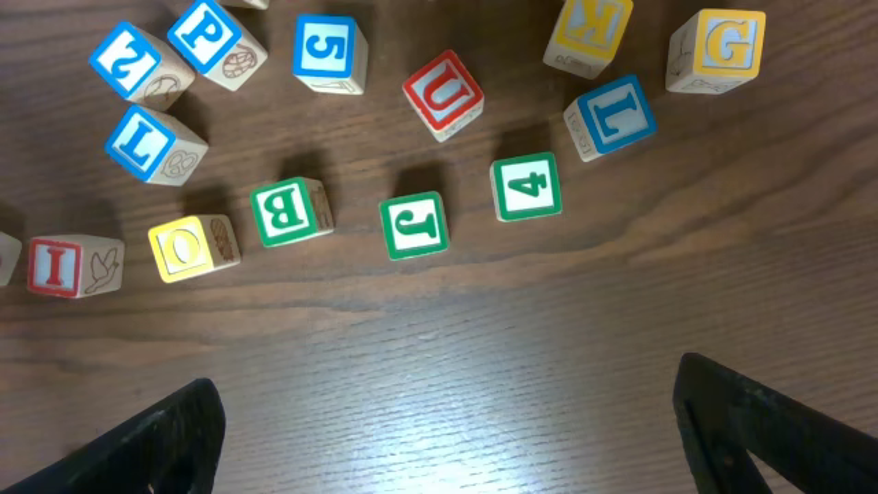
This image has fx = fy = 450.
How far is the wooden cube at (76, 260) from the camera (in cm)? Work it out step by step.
True size ≈ 3.3 cm
Edges: (76, 235), (76, 297)
Apparent size = 297 - 235 = 62 px
Distance from the camera = focal length * true size / apparent size = 450 * 3.3 / 62 = 24.0 cm
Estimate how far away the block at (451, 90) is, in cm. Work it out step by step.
True size ≈ 3.1 cm
Edges: (418, 115), (470, 77)
Apparent size = sqrt((470 - 418)^2 + (115 - 77)^2) = 64 px
Distance from the camera = focal length * true size / apparent size = 450 * 3.1 / 64 = 21.8 cm
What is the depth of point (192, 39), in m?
0.22
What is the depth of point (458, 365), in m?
0.25
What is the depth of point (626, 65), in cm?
23.8
